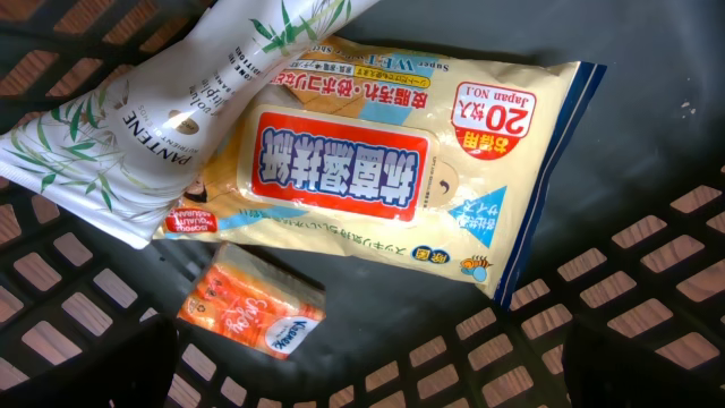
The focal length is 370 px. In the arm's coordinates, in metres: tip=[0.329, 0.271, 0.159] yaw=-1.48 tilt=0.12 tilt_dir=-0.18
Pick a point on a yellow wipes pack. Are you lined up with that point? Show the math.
Yellow wipes pack: at (397, 170)
Spot straight below the gripper: (356, 210)
Offset right in the image ≈ 0.020 m
Offset up in the image ≈ 0.021 m
Image right, in the arm's axes = (cos(yaw), sin(yaw)) = (cos(-1.48), sin(-1.48)) = (0.091, -0.996)
Image up, in the arm's axes = (-sin(yaw), cos(yaw)) = (0.996, 0.091)
Move = offset right × image right + offset up × image up = 0.020 × (0.091, -0.996) + 0.021 × (0.996, 0.091) = (0.023, -0.018) m
Target = tip + move = (0.329, 0.271) + (0.023, -0.018) = (0.352, 0.253) m
Distance to move = √(0.023² + (-0.018)²) = 0.029 m
Lined up (within 0.02 m)? 0.029 ≥ 0.02, so no
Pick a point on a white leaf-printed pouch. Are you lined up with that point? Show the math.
White leaf-printed pouch: at (171, 103)
Spot straight below the gripper: (356, 210)
Offset right in the image ≈ -0.069 m
Offset up in the image ≈ 0.054 m
Image right, in the arm's axes = (cos(yaw), sin(yaw)) = (cos(-1.48), sin(-1.48)) = (0.091, -0.996)
Image up, in the arm's axes = (-sin(yaw), cos(yaw)) = (0.996, 0.091)
Move = offset right × image right + offset up × image up = -0.069 × (0.091, -0.996) + 0.054 × (0.996, 0.091) = (0.048, 0.074) m
Target = tip + move = (0.329, 0.271) + (0.048, 0.074) = (0.377, 0.345) m
Distance to move = √(0.048² + 0.074²) = 0.088 m
Lined up (within 0.02 m)? 0.088 ≥ 0.02, so no
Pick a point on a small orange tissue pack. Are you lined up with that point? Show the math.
Small orange tissue pack: at (252, 308)
Spot straight below the gripper: (356, 210)
Offset right in the image ≈ -0.060 m
Offset up in the image ≈ -0.065 m
Image right, in the arm's axes = (cos(yaw), sin(yaw)) = (cos(-1.48), sin(-1.48)) = (0.091, -0.996)
Image up, in the arm's axes = (-sin(yaw), cos(yaw)) = (0.996, 0.091)
Move = offset right × image right + offset up × image up = -0.060 × (0.091, -0.996) + (-0.065) × (0.996, 0.091) = (-0.070, 0.054) m
Target = tip + move = (0.329, 0.271) + (-0.070, 0.054) = (0.259, 0.325) m
Distance to move = √((-0.070)² + 0.054²) = 0.088 m
Lined up (within 0.02 m)? 0.088 ≥ 0.02, so no
